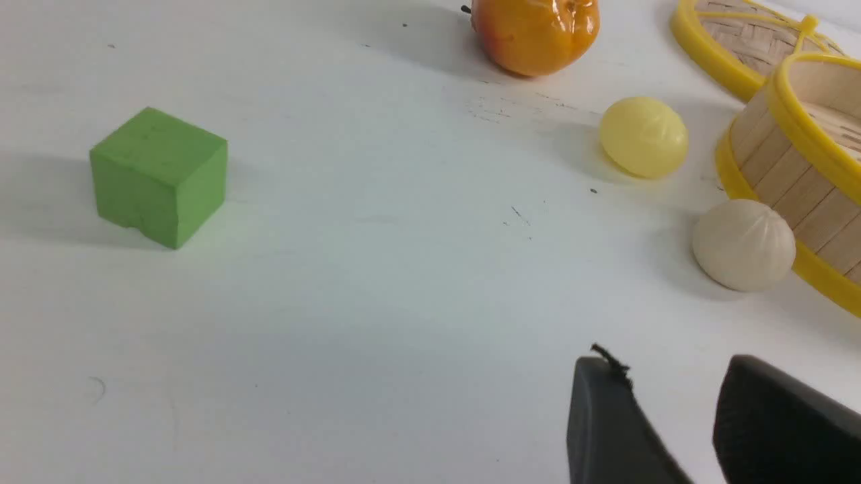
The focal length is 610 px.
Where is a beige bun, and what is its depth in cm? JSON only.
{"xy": [743, 245], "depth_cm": 31.2}
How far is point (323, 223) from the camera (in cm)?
27.1
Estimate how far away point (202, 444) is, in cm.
19.2
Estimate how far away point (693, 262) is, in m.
0.332
